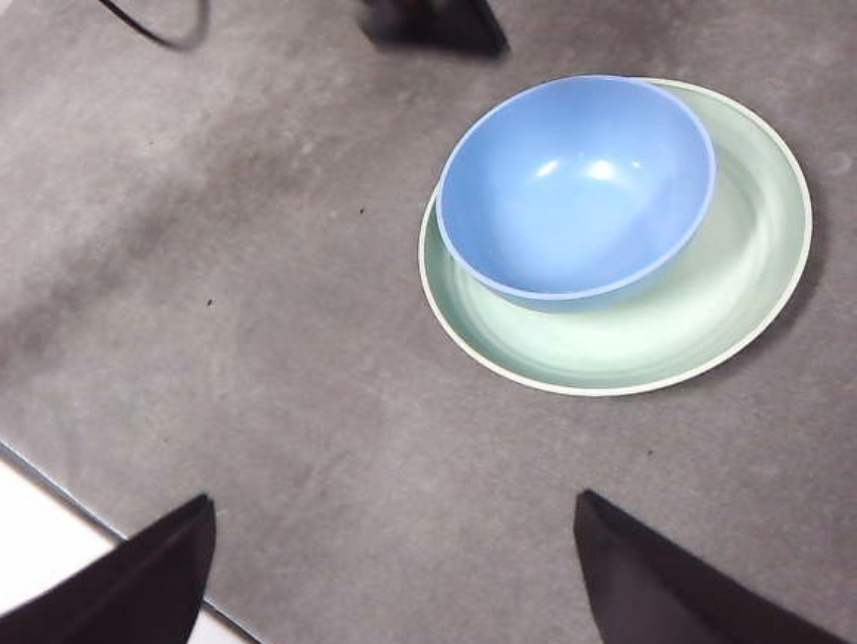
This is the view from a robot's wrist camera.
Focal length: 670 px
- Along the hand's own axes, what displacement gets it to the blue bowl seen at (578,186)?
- 0.111 meters to the right; 0.021 meters up; 0.307 meters forward
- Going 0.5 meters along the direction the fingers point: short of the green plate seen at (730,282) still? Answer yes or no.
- No
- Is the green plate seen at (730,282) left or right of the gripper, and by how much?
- 0.172 meters to the right
